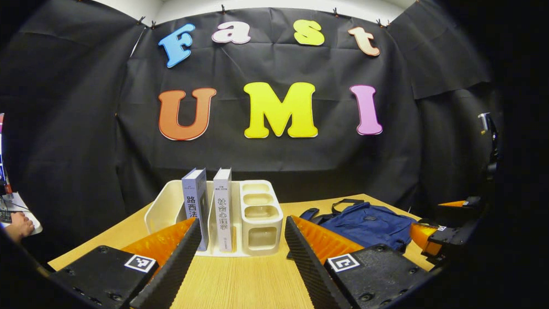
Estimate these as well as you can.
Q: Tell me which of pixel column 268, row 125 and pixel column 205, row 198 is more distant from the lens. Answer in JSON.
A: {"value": "pixel column 268, row 125"}
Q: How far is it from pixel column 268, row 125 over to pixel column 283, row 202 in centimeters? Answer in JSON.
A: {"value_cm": 43.1}
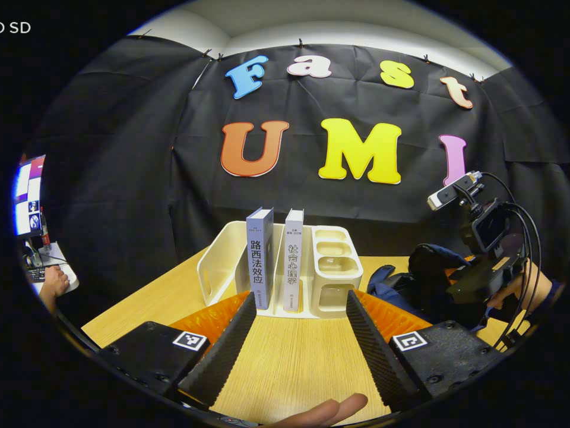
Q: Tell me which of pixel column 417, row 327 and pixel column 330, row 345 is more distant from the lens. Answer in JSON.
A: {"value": "pixel column 330, row 345"}
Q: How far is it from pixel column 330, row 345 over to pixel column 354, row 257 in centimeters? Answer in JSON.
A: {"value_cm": 22.2}
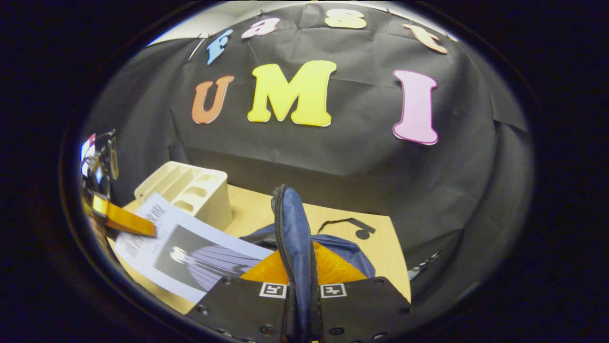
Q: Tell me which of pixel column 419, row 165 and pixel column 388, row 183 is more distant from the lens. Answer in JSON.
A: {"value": "pixel column 388, row 183"}
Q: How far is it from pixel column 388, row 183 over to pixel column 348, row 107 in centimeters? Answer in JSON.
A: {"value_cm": 32.2}
